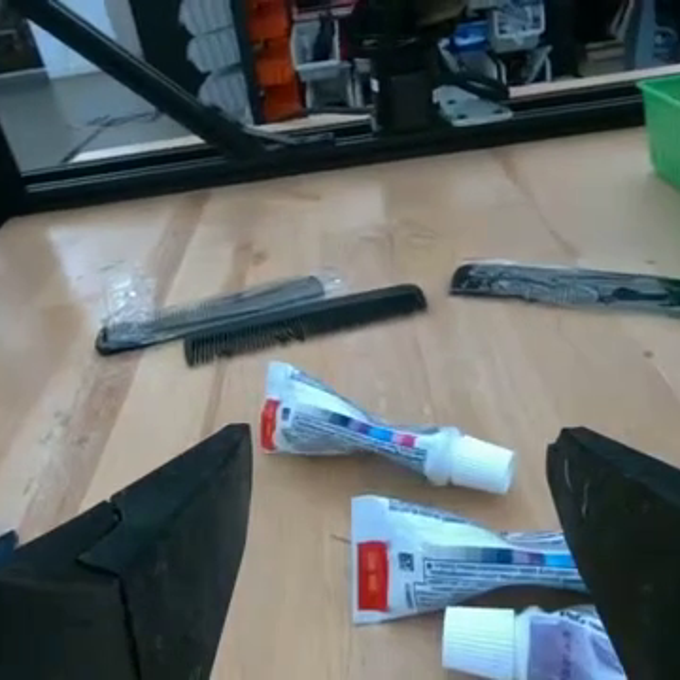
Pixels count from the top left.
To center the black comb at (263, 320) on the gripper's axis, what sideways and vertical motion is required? Left 5.0 cm, down 4.6 cm.
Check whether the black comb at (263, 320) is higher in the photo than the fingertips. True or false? True.
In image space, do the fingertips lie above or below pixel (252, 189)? Below.
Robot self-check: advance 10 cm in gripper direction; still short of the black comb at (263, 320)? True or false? True.
